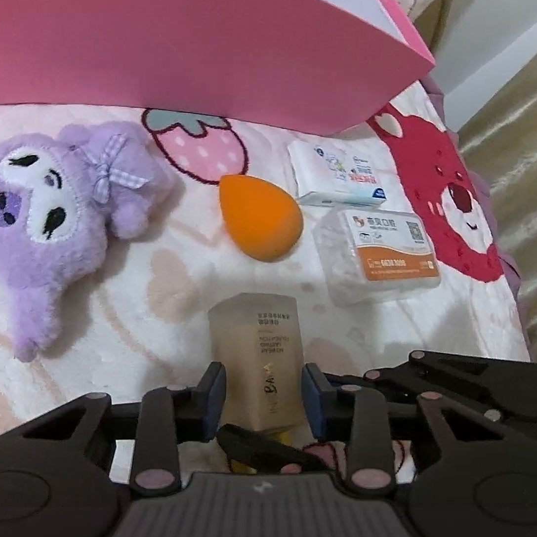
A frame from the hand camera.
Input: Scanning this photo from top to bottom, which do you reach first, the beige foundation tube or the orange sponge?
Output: The orange sponge.
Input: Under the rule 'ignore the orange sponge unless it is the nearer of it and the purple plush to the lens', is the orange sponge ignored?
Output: Yes.
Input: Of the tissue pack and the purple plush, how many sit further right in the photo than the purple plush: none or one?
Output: One.
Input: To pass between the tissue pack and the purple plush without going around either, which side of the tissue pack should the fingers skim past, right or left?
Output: Left.
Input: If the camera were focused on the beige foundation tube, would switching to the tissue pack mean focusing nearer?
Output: No.
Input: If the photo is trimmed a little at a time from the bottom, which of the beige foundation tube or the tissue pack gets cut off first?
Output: The beige foundation tube.
